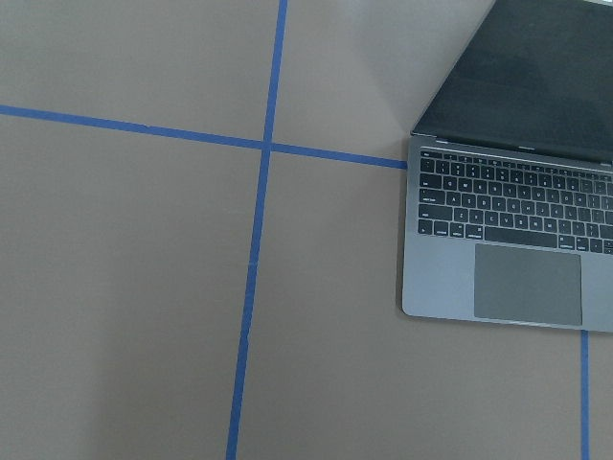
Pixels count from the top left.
**i need the depth for the spot at 252,401
Measure in inches.**
18.4

**Camera distance of the spot at 272,154, in inches?**
20.3

**How far is the spot at 367,268 from me, looking through this camera, in inches?**
20.0

**camera to the spot at 85,246 distance pls
Measure in inches.**
18.6

**Distance of the spot at 292,250 from camera < 30 inches?**
yep

**the depth at the spot at 34,269, in inches?**
18.1

**More than 8 inches between the camera and the spot at 556,89?**
yep

